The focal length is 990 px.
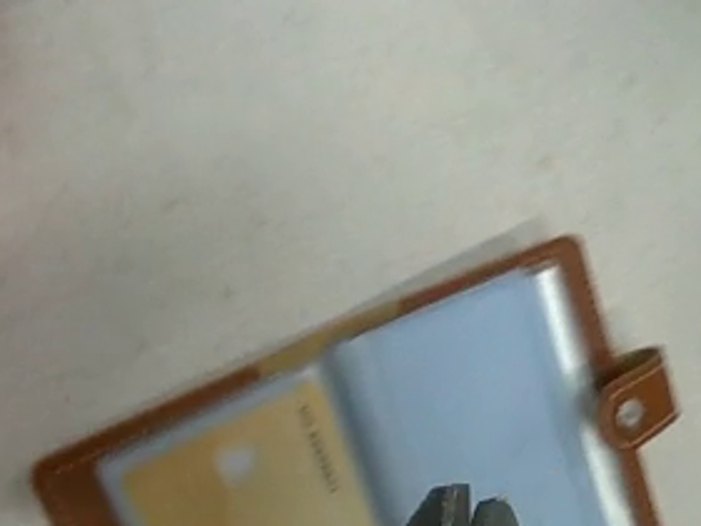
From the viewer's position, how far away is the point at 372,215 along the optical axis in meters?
0.271

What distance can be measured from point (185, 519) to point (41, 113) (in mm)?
98

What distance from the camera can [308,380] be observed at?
253 mm

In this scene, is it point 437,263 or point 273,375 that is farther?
point 437,263

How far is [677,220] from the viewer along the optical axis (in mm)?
319

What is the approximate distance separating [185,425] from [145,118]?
0.239 ft

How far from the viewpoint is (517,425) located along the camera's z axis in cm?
27.1

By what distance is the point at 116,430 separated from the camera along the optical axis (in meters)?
0.240

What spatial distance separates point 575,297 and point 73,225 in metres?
0.133

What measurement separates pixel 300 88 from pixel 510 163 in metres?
0.067

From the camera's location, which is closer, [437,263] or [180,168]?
[180,168]

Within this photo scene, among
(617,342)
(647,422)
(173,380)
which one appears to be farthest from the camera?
(617,342)

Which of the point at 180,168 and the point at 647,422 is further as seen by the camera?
the point at 647,422

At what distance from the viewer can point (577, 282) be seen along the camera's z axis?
27.9 cm

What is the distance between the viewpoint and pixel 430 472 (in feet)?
0.866

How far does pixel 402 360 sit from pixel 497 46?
0.096m

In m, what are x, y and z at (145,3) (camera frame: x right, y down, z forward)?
(-0.046, -0.059, 0.247)

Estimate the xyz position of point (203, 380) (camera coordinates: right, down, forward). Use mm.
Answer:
(-36, 29, 250)

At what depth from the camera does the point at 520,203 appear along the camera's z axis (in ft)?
0.959

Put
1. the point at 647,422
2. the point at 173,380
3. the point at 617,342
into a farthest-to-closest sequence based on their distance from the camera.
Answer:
the point at 617,342
the point at 647,422
the point at 173,380

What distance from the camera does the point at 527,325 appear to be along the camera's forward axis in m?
0.272

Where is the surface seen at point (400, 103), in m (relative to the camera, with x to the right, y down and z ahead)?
(0.014, -0.043, 0.276)
